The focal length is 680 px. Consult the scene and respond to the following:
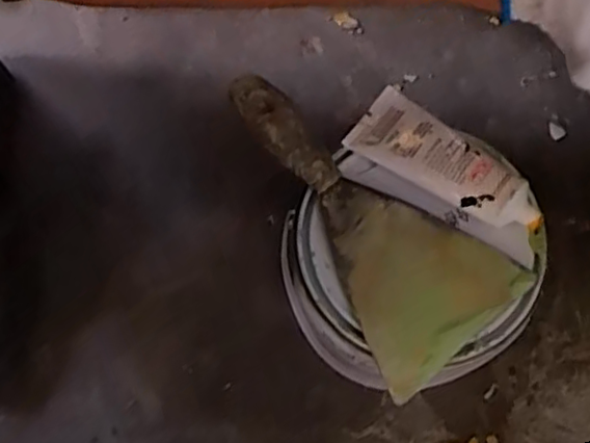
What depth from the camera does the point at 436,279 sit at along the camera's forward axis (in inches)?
16.13

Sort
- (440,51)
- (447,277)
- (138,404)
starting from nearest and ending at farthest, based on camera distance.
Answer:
(447,277) < (138,404) < (440,51)

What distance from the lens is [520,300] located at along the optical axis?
408mm

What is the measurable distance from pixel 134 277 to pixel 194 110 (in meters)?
0.16

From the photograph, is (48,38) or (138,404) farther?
(48,38)

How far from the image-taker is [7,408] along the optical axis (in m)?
0.57

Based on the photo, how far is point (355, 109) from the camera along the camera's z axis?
60.6 cm

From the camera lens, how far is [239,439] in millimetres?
545

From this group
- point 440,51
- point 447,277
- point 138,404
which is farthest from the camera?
point 440,51

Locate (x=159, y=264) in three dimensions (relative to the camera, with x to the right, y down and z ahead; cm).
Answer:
(-11.6, 3.7, 59.0)

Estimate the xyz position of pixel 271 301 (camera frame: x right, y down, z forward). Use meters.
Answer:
(-0.019, 0.066, 0.570)

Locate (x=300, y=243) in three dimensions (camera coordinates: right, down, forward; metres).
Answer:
(0.004, 0.014, 0.424)

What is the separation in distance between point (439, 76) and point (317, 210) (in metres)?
0.26

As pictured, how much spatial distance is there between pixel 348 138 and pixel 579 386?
11.27 inches

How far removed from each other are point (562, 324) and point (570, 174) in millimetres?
133

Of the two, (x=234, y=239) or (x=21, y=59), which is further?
(x=21, y=59)

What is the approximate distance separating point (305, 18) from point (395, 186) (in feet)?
0.87

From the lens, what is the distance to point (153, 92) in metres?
0.63

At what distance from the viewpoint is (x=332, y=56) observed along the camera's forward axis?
2.031 ft

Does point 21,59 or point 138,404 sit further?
point 21,59

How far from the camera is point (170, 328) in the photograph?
577mm

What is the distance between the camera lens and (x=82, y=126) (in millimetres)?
623
